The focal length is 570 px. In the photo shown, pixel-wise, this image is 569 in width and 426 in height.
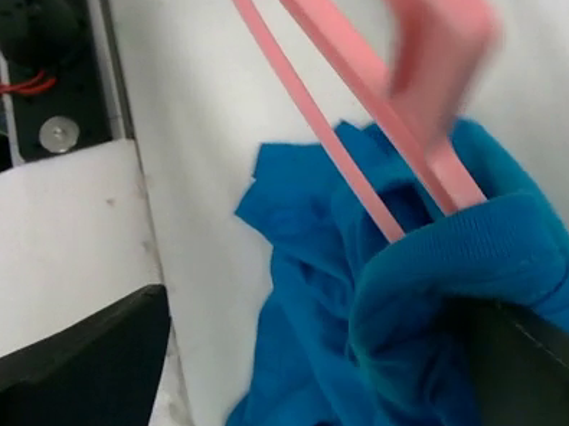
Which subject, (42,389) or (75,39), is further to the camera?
(75,39)

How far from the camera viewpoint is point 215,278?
41.7 cm

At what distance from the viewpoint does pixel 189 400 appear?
1.296ft

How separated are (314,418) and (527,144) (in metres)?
0.26

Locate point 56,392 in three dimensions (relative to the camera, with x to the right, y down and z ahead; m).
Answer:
(-0.036, 0.029, 0.094)

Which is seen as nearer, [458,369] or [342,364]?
[458,369]

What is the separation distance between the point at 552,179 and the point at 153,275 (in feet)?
1.00

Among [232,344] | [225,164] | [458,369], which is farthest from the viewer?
[225,164]

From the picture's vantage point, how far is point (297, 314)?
0.38m

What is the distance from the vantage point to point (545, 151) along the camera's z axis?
419 mm

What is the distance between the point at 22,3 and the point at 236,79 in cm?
15.5

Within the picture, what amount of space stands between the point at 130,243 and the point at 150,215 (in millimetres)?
26

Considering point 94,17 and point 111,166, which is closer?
point 111,166

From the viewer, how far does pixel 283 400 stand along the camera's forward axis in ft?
1.21

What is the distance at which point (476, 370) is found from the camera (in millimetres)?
129

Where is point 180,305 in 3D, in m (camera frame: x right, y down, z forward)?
(-0.073, 0.066, 0.414)

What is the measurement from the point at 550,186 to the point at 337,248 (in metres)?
0.17

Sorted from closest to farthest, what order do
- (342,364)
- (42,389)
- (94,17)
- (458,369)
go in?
(42,389) < (458,369) < (342,364) < (94,17)

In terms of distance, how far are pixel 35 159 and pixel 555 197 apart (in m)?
0.40

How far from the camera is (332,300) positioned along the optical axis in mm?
372

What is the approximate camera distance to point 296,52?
460 mm

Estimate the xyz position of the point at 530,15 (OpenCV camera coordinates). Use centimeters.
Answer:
(20.2, -16.3, 45.2)

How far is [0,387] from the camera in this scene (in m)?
0.09
